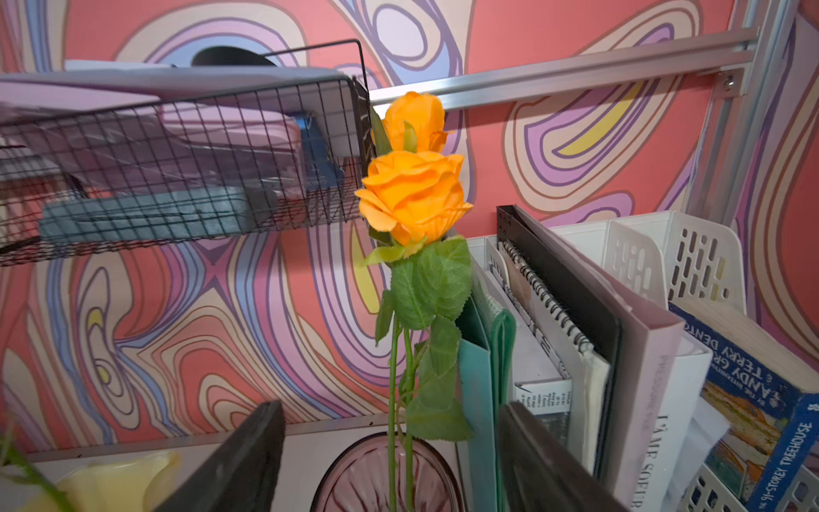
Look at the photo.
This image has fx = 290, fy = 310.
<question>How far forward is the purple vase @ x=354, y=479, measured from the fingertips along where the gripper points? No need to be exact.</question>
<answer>Approx. 0.06 meters</answer>
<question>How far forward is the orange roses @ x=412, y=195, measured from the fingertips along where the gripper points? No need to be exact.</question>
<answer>Approx. 0.11 meters</answer>
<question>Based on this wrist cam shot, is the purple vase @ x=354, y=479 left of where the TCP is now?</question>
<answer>Yes</answer>
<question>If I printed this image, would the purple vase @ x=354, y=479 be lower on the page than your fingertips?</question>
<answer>Yes</answer>
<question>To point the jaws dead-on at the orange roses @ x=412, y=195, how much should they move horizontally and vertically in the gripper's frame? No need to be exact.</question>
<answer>Right by 0.01 meters, then up by 0.04 meters</answer>
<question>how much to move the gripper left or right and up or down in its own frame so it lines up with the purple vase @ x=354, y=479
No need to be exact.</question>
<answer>Left by 0.03 meters, then down by 0.15 meters</answer>
